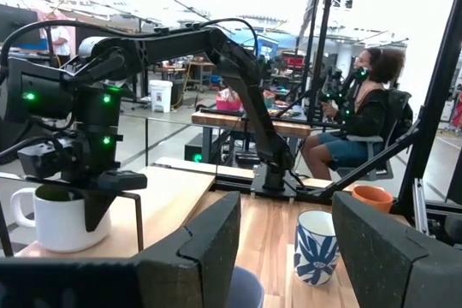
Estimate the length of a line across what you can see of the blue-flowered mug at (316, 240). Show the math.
Physical span ≈ 12.5 cm
Edges: (316, 210), (316, 285)
Apparent span = 285 − 210 = 75 px
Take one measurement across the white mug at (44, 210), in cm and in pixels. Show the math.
Physical span ≈ 14.0 cm
Edges: (15, 192), (97, 242)
Apparent span = √((97 − 15)² + (242 − 192)²) = 96 px
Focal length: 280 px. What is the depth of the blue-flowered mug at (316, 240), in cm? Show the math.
Distance = focal length × physical span ÷ apparent span = 280 × 12.5 ÷ 75 = 46.7 cm
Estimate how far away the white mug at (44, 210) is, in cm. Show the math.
Distance = focal length × physical span ÷ apparent span = 280 × 14.0 ÷ 96 = 40.8 cm
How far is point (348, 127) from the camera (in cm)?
189.3
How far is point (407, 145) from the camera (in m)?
0.695
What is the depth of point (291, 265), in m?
0.518
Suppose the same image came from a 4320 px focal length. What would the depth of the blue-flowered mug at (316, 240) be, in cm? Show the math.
Distance = focal length × physical span ÷ apparent span = 4320 × 12.5 ÷ 75 = 720.0 cm
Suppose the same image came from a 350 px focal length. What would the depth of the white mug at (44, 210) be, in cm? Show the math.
Distance = focal length × physical span ÷ apparent span = 350 × 14.0 ÷ 96 = 51.0 cm
